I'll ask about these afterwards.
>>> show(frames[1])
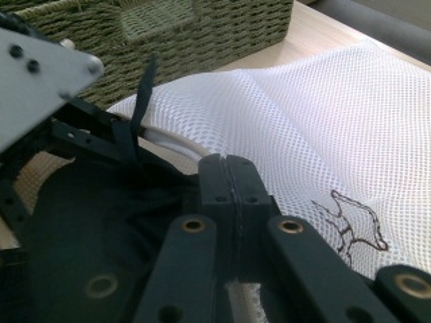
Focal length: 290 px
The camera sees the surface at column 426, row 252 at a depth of 22.1 centimetres.
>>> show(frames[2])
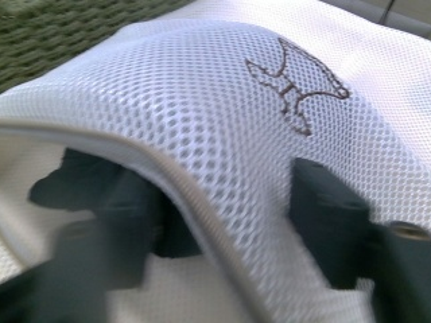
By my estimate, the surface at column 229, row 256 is 9.2 centimetres from the camera.
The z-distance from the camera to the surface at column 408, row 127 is 25.0 centimetres.
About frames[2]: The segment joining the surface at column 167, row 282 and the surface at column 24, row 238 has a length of 9.7 centimetres.
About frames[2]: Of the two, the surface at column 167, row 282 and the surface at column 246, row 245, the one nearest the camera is the surface at column 246, row 245.
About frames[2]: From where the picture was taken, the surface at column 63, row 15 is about 24.0 centimetres away.
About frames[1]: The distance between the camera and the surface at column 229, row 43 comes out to 34.6 centimetres.
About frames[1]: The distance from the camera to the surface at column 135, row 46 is 28.4 centimetres.
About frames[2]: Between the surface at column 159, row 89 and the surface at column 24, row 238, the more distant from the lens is the surface at column 24, row 238.
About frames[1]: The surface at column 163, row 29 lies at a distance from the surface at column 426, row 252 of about 29.5 centimetres.
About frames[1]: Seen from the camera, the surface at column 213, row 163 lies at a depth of 10.9 centimetres.
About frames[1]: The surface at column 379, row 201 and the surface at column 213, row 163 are 19.5 centimetres apart.
